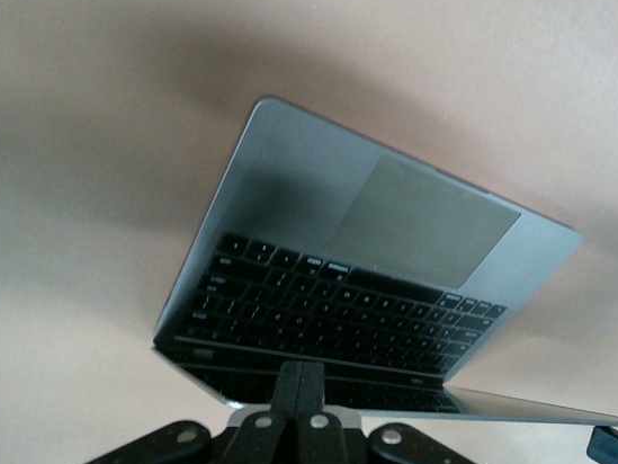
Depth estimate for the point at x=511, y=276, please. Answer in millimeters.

374 millimeters.

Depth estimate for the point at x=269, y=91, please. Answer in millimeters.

241 millimeters.

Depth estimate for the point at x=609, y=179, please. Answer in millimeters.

335 millimeters.

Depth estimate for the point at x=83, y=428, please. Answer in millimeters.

381 millimeters.

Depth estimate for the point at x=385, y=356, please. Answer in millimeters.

404 millimeters.

